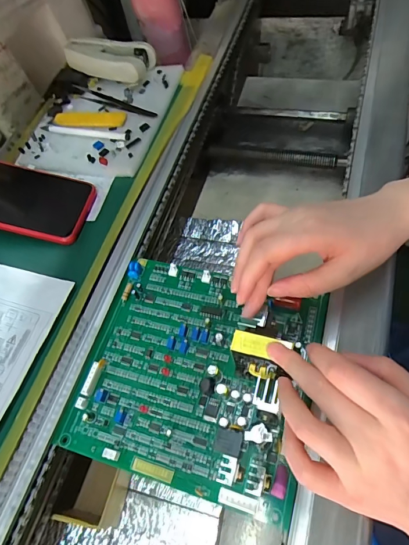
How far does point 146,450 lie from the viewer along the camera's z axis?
0.944 feet

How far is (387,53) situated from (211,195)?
15.48 inches

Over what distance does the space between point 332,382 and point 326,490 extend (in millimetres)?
58

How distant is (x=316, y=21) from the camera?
0.623 metres

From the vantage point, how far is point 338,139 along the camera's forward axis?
0.540 m

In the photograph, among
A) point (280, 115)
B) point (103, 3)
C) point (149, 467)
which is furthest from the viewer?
point (103, 3)

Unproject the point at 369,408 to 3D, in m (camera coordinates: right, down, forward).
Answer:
(0.089, 0.073, 0.203)

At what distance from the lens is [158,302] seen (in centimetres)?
34.8

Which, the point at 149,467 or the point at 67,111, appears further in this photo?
the point at 67,111

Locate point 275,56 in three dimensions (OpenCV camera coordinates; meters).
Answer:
(0.130, -0.398, 0.692)

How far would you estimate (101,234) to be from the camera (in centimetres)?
39.0

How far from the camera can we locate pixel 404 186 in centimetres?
28.1

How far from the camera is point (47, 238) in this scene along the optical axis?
1.251 feet

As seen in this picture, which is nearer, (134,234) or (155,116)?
(134,234)

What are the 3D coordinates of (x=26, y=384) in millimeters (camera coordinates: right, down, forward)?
(-149, 94, 315)

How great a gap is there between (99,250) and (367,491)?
29.7 cm

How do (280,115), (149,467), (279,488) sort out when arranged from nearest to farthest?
(279,488), (149,467), (280,115)

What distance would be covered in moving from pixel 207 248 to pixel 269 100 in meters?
0.295

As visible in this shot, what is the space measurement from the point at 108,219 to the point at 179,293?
120 mm

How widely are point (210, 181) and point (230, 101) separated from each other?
0.137m

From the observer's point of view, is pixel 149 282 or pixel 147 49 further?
pixel 147 49

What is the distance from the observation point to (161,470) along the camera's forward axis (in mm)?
279

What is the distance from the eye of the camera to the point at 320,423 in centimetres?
21.0
